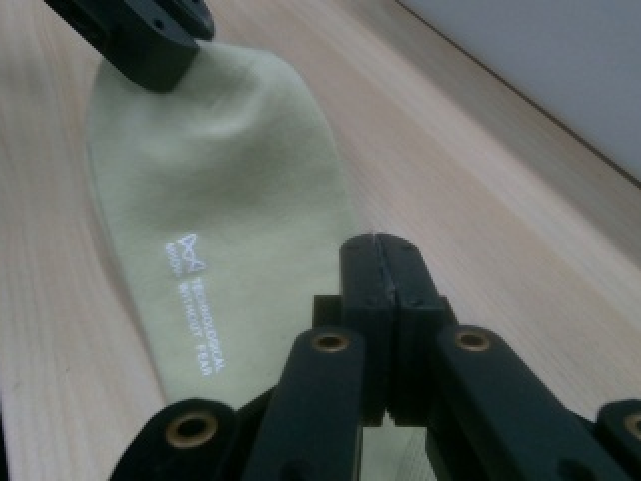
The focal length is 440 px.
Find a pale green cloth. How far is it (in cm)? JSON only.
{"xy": [223, 199], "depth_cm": 15.9}
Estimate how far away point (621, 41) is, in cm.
15.4
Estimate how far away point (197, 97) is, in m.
0.138
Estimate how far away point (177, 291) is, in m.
0.148
